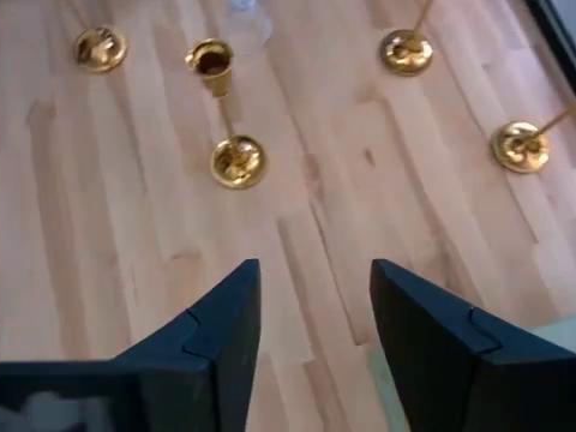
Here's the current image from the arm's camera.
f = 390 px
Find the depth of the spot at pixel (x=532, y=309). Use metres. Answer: 0.417
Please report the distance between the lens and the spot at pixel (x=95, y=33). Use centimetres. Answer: 49.8
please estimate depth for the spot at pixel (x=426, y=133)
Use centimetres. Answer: 47.0
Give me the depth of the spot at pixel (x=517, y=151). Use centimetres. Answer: 45.3
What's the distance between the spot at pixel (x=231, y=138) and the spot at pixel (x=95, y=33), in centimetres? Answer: 23.4
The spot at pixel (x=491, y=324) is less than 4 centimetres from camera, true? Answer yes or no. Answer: No.
